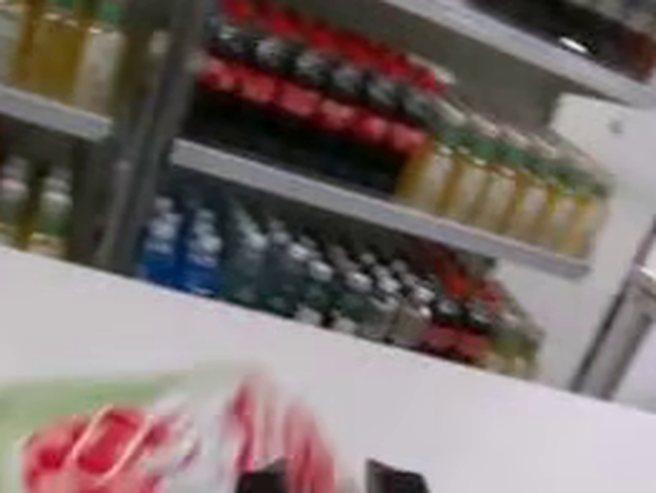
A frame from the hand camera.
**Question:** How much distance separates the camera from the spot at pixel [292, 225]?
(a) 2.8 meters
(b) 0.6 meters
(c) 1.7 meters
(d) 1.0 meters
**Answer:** c

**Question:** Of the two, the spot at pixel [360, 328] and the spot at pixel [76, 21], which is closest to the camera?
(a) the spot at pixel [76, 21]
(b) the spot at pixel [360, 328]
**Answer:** a

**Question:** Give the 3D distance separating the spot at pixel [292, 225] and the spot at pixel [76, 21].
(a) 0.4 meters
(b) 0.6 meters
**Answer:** b

